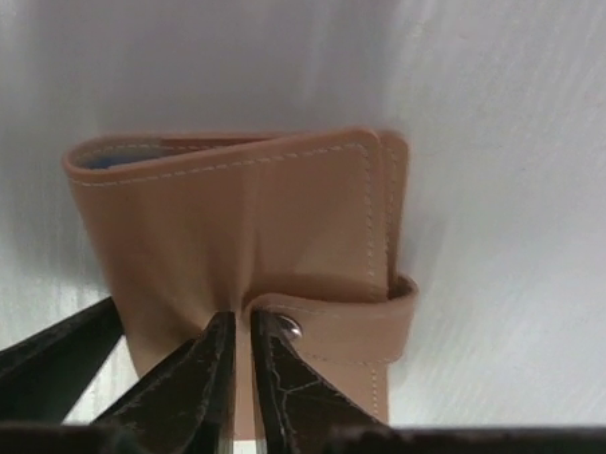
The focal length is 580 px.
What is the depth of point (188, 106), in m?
0.13
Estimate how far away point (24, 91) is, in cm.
13.4
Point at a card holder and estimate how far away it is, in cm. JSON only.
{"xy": [241, 221], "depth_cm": 13.4}
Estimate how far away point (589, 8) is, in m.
0.11
